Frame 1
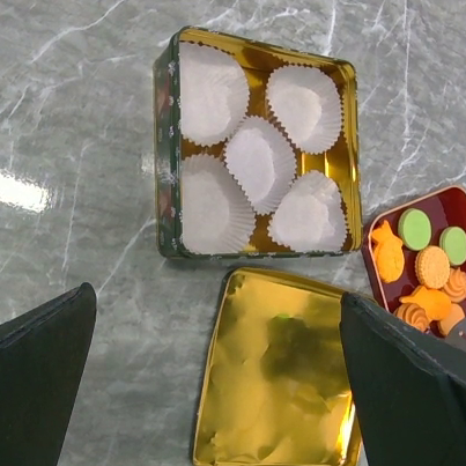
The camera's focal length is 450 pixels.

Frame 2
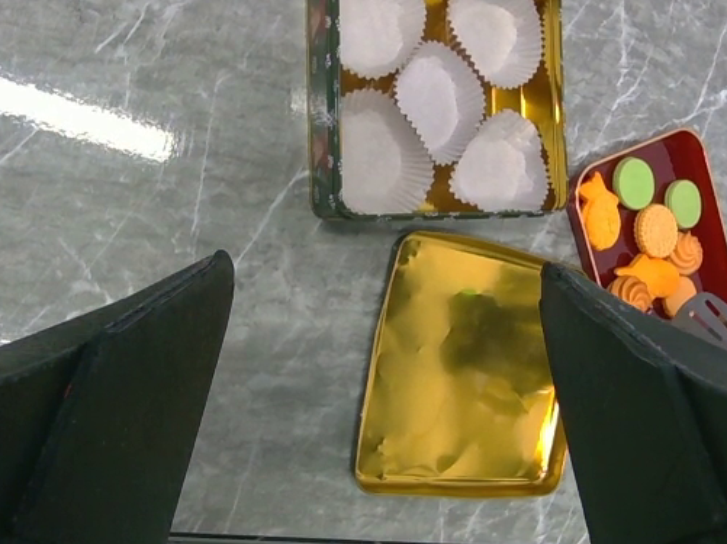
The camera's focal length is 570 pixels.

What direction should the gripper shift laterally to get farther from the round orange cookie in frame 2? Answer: Left.
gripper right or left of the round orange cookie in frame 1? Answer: Left.
